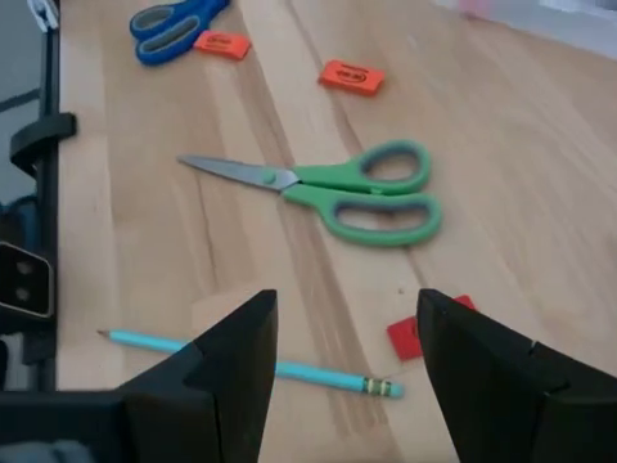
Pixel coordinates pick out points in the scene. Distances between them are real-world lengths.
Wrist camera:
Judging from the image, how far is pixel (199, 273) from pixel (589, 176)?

roughly 248 millimetres

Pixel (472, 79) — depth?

It's roughly 299 millimetres from the lens.

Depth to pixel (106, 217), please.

Roughly 302 millimetres from the viewpoint.

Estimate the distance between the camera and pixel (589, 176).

Roughly 249 millimetres from the viewpoint.

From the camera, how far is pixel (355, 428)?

About 211 millimetres from the camera.

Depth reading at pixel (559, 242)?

Around 235 millimetres.

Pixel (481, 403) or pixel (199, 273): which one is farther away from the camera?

Pixel (199, 273) is farther.

